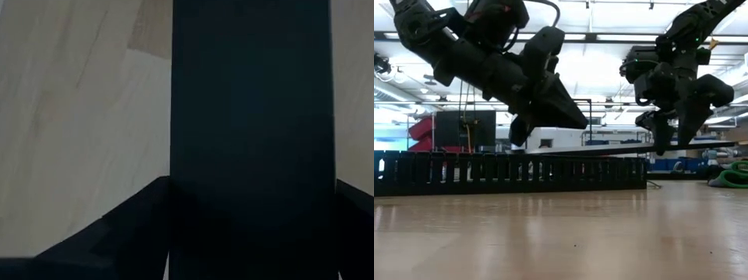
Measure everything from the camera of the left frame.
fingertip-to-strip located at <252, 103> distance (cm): 3
